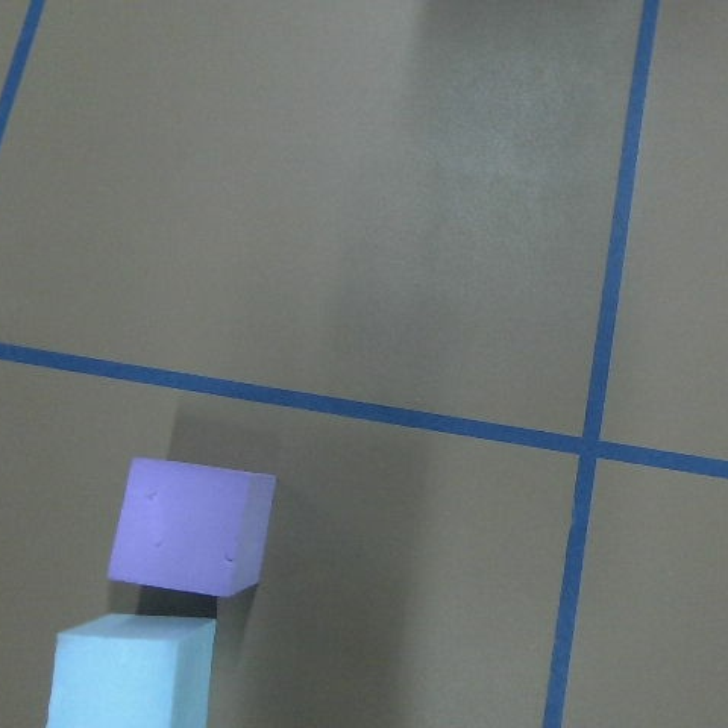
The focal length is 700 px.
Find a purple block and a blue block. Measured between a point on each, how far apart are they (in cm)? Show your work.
Purple block: pixel (193, 524), depth: about 34.5 cm
Blue block: pixel (129, 671), depth: about 33.0 cm
Difference across the image: about 7.1 cm
Depth difference = 34.5 - 33.0 = 1.5 cm
Distance = sqrt(difference across the image^2 + depth difference^2) = sqrt(7.1^2 + 1.5^2) = 7.3 cm
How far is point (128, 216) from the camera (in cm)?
43.8
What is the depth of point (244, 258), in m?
0.43
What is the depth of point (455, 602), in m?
0.39
